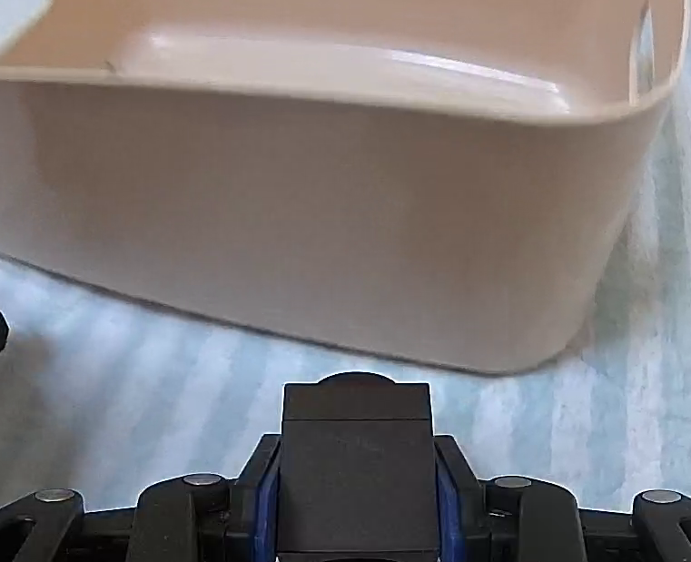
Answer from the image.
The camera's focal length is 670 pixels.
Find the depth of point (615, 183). Point (615, 183) has a depth from the camera of 0.146 m.
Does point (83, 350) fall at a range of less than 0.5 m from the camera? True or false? True.
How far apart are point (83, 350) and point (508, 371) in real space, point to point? Measured in 3D, the distance from point (83, 350) to point (508, 371) is 0.153 m.
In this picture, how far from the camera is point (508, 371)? Looking through the camera, point (508, 371) is about 0.210 m away.
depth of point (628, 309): The distance from the camera to point (628, 309) is 0.225 m.
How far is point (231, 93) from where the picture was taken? Point (231, 93) has a depth from the camera of 0.141 m.
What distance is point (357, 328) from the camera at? The distance from the camera to point (357, 328) is 0.211 m.
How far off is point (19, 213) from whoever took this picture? The scene depth at point (19, 213) is 0.223 m.
